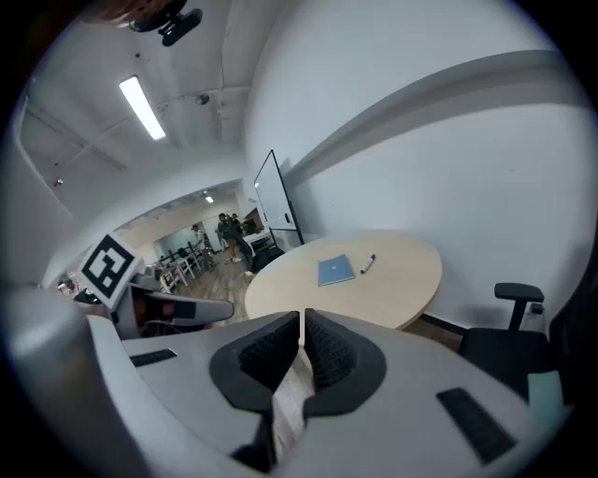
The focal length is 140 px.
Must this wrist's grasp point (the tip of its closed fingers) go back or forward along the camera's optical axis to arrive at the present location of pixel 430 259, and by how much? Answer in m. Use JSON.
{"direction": "forward", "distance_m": 0.357}

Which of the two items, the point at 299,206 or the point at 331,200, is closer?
the point at 331,200

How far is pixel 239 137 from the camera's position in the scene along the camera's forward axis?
294.9cm

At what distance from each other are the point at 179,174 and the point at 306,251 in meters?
3.504

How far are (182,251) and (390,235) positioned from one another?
6.186 m

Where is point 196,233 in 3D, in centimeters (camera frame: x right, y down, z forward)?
(-383.8, -18.2, 450.2)

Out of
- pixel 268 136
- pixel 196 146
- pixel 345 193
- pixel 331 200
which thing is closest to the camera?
pixel 345 193

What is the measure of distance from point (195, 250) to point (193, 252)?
98 millimetres

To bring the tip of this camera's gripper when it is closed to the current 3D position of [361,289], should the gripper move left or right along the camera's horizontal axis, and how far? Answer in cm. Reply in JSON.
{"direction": "right", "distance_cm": 22.1}

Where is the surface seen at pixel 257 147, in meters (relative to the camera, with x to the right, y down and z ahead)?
(-0.774, -1.610, 2.190)

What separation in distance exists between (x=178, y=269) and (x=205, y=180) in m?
3.110

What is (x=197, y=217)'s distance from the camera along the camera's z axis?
181.45 inches

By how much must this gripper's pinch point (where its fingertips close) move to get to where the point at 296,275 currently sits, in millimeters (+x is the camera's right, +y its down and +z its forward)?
(-17, 143, 624)

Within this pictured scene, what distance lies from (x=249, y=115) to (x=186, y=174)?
1955 millimetres

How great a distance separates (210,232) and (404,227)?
5757 millimetres

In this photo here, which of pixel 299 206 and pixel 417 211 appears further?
pixel 299 206

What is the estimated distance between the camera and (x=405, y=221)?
827 millimetres

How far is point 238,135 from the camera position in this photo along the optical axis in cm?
287.4

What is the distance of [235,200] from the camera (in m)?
5.309

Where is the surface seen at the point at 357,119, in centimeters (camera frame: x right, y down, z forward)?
(35.7, -75.7, 70.6)

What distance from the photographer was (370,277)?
51.3 cm

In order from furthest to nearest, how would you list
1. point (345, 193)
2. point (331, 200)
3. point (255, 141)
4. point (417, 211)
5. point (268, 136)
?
point (255, 141) > point (268, 136) > point (331, 200) > point (345, 193) > point (417, 211)

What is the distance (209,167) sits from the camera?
9.257ft

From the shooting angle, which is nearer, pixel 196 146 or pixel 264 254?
pixel 264 254

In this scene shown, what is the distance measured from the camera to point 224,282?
312.6 cm

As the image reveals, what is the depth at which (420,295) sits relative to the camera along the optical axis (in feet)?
1.096

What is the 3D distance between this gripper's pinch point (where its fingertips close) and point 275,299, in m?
0.521
